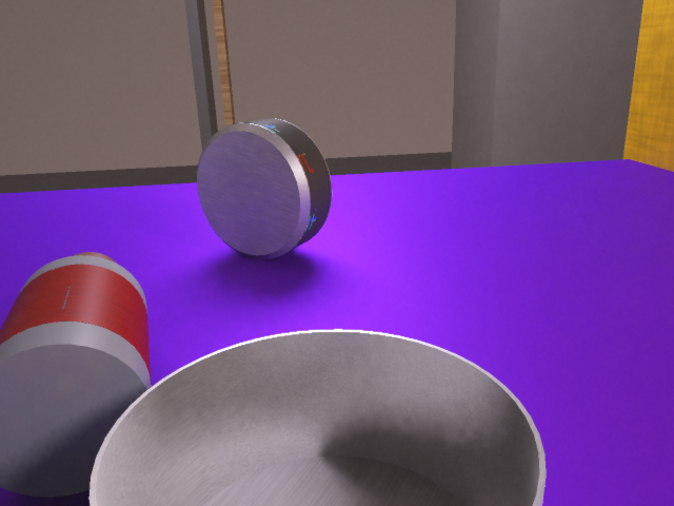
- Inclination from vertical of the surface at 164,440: 2°
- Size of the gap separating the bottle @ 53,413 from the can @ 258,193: 9.7 centimeters
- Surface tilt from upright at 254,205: 0°
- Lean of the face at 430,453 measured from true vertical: 3°
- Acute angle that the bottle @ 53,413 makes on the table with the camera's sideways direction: 71°
